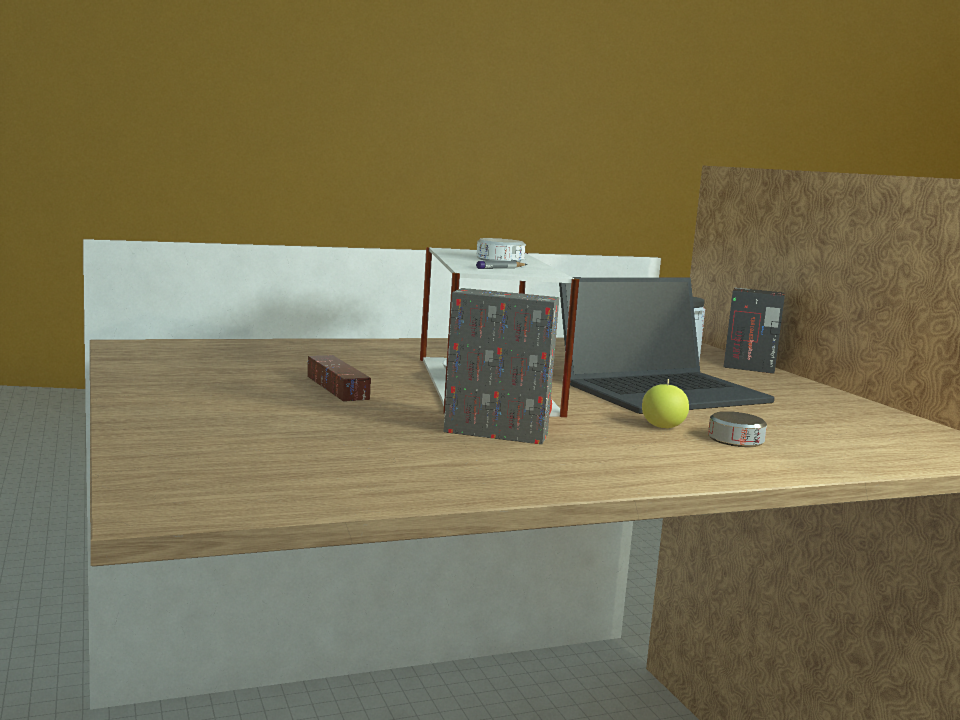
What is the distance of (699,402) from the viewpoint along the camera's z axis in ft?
5.480

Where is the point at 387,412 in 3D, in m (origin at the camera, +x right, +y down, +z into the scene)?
(-0.144, 0.082, 1.512)

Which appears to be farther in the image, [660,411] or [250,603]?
[250,603]

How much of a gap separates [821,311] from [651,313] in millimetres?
363

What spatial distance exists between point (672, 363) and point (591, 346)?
0.633 feet

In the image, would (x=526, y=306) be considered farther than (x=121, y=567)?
No

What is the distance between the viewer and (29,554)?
3.035 metres

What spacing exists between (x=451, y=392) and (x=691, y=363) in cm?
69.0

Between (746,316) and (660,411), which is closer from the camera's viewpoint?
(660,411)

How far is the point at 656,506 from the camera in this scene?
1209 mm

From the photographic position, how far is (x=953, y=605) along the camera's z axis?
1666 millimetres

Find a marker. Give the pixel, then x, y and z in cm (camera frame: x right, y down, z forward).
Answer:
(498,264), at (3.0, -15.5, 157.8)

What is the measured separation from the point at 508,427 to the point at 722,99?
4091 millimetres

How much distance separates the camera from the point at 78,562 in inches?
118.21

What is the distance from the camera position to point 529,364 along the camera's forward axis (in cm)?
137.8

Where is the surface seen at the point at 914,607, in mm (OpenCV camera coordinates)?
(781, 445, 1745)

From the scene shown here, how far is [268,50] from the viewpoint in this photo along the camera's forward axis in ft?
15.676

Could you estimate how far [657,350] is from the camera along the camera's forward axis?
1884 mm

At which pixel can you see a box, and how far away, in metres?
(339,378), 1.568 metres
